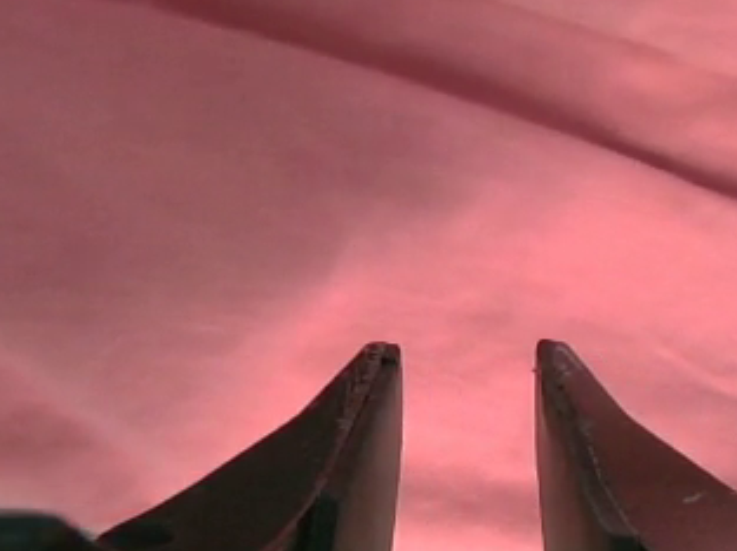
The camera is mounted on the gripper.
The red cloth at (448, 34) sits 148 millimetres from the camera.
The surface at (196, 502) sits 86 millimetres from the camera.
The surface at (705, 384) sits 212 millimetres from the camera.
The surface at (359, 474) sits 95 millimetres from the camera.
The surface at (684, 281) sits 190 millimetres from the camera.
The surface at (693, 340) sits 201 millimetres from the camera.
